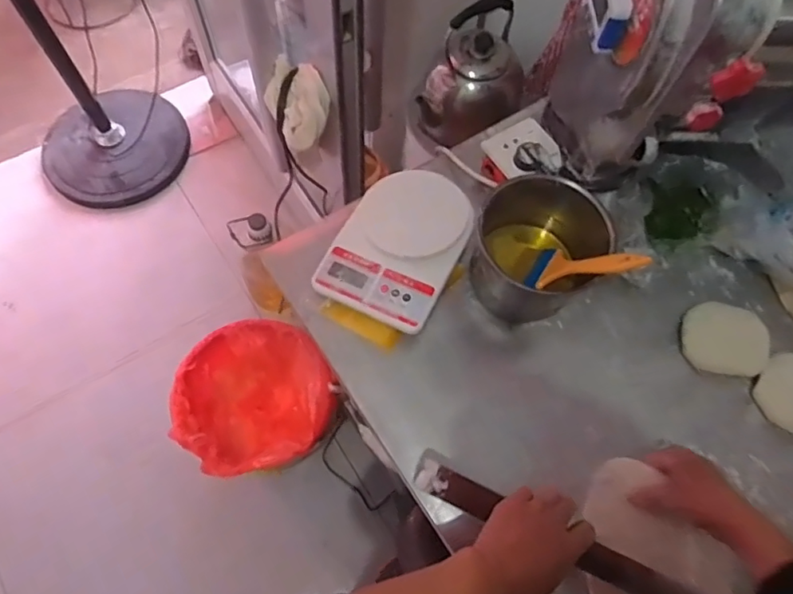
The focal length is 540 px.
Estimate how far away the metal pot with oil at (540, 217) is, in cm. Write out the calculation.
Endpoints: (538, 174), (538, 320)
Actual span ≈ 17.8 cm
Span in the image = 320 − 174 = 146 px
Distance = focal length × actual span ÷ span in the image = 540 × 17.8 ÷ 146 = 65.8 cm
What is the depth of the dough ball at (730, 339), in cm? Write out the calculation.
Endpoints: (680, 340), (770, 340)
Actual span ≈ 11.4 cm
Span in the image = 770 − 680 = 90 px
Distance = focal length × actual span ÷ span in the image = 540 × 11.4 ÷ 90 = 68.4 cm
